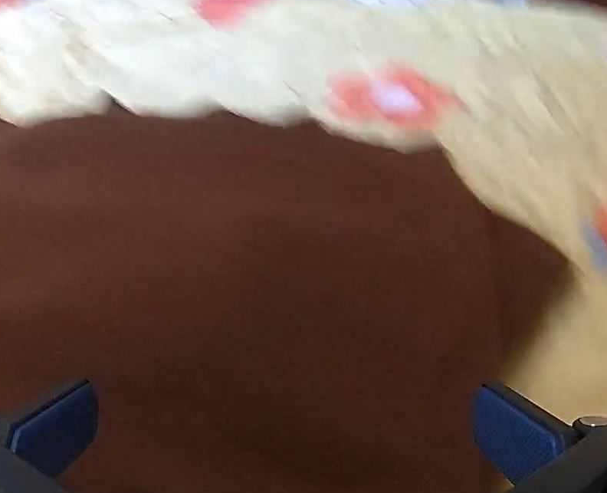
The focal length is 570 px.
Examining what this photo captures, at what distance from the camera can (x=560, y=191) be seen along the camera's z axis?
11.53 inches

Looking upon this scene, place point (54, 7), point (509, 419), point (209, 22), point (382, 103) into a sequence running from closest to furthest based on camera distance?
1. point (509, 419)
2. point (382, 103)
3. point (209, 22)
4. point (54, 7)

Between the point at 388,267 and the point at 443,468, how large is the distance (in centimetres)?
10.0

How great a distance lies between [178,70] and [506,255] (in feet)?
1.09

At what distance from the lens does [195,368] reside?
0.20 metres

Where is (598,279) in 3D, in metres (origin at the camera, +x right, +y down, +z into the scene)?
(0.134, 0.015, 0.236)

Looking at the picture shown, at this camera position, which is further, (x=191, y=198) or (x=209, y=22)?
(x=209, y=22)

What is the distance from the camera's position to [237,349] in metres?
0.21

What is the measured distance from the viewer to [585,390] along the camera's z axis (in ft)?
0.62

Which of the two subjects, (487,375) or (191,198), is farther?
(191,198)

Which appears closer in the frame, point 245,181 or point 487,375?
point 487,375

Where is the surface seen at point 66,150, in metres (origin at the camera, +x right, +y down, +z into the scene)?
(-0.153, -0.062, 0.344)

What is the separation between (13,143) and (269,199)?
0.678 feet

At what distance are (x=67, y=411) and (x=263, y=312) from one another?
0.395 ft

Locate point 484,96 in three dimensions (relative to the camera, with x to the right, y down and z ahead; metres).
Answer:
(0.133, -0.110, 0.394)

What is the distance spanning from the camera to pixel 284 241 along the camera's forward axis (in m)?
0.25

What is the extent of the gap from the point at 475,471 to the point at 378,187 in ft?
0.54

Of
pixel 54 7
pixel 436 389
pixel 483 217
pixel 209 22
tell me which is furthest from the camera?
pixel 54 7

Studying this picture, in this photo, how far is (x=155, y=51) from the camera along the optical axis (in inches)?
19.85

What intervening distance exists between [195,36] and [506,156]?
1.127ft

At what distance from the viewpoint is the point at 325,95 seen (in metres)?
0.41

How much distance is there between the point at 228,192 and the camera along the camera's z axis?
0.956 ft

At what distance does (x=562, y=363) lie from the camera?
200 mm
